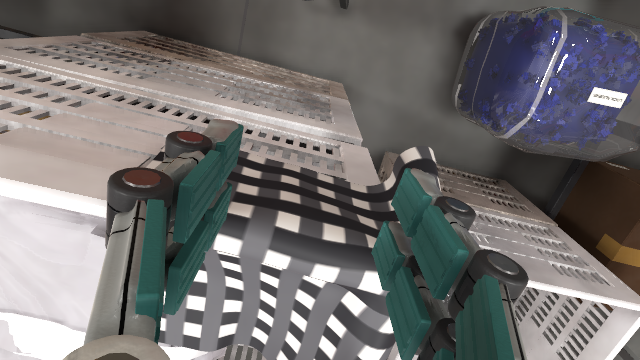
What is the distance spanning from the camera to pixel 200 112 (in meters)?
0.484

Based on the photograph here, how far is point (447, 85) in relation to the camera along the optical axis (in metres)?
1.064

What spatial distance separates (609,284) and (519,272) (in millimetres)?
819

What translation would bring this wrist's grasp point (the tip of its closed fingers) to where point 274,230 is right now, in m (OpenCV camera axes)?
(-0.029, 0.023, 0.106)

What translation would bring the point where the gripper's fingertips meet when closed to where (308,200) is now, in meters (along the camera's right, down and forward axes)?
(-0.006, 0.004, 0.153)

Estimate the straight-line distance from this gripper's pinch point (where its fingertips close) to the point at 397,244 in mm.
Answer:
39

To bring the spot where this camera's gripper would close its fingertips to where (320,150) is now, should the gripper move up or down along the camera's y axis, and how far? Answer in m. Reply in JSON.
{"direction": "up", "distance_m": 0.053}

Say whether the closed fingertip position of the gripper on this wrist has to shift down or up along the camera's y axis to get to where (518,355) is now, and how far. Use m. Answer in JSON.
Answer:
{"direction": "down", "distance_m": 0.021}

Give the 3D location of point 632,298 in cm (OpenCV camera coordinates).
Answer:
(58.5, 22.2, 67.1)

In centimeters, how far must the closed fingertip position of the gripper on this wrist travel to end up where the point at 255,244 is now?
11.5

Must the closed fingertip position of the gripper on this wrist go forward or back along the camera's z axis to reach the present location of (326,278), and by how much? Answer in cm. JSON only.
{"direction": "forward", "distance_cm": 11.3}

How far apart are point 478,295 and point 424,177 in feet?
0.216

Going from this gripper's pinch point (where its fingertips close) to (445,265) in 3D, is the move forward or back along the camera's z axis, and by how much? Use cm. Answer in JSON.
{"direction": "back", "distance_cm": 4.0}

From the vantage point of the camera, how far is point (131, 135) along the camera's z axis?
14.20 inches

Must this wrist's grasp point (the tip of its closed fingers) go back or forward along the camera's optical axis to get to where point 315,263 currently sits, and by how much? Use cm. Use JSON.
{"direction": "forward", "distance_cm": 10.7}

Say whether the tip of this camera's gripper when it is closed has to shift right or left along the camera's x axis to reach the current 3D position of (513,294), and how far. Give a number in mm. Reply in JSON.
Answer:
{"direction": "right", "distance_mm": 55}

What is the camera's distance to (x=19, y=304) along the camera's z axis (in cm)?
38.4

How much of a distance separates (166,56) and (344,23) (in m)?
0.491

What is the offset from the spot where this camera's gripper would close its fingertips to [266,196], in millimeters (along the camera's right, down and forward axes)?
(-40, 0, 142)

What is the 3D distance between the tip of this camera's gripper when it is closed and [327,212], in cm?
14.5
